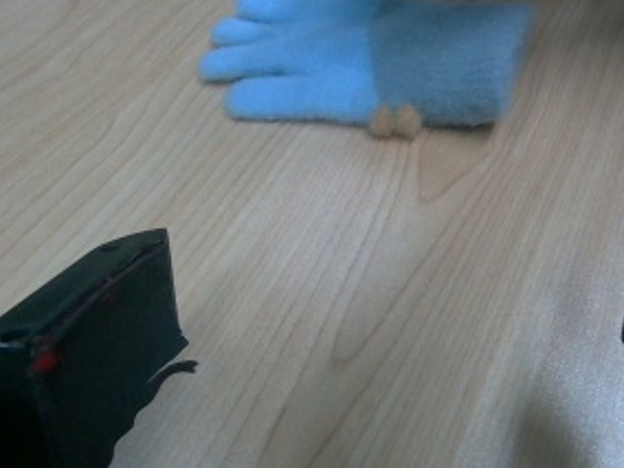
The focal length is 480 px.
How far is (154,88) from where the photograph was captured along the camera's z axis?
20.9cm

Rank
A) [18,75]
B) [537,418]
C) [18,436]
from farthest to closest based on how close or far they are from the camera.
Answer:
[18,75]
[537,418]
[18,436]

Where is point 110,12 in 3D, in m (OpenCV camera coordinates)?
(-0.102, -0.114, 0.254)

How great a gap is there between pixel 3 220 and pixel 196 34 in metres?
0.117

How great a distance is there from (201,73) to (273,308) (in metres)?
0.121

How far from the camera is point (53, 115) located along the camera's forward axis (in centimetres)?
20.9

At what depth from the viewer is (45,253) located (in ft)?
0.542

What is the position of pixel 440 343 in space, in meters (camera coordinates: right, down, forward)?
(0.034, 0.029, 0.123)

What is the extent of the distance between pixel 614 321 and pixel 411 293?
0.175 ft

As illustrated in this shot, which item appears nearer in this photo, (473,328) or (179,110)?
(473,328)

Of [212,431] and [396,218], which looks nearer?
[212,431]

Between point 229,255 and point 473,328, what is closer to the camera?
point 473,328

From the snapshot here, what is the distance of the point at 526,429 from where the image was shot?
0.352 ft

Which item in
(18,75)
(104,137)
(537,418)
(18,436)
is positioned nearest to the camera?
(18,436)

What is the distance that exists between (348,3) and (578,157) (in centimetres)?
11.4

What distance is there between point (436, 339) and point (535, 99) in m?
0.102

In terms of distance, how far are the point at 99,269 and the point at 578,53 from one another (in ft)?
0.618

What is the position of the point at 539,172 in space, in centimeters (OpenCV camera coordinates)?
(7.4, -2.0, 14.9)

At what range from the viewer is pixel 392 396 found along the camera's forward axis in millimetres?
118

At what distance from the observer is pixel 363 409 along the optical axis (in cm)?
11.7

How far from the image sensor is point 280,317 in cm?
13.6

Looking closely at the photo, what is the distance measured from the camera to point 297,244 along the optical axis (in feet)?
0.490

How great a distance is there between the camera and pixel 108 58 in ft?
0.749
